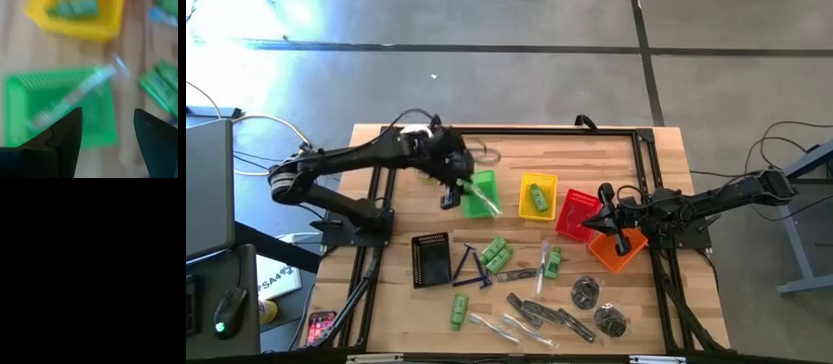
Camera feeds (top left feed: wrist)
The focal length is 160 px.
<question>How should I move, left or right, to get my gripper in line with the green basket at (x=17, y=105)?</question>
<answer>left</answer>
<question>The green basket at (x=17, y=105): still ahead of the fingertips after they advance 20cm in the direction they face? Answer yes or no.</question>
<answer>no</answer>
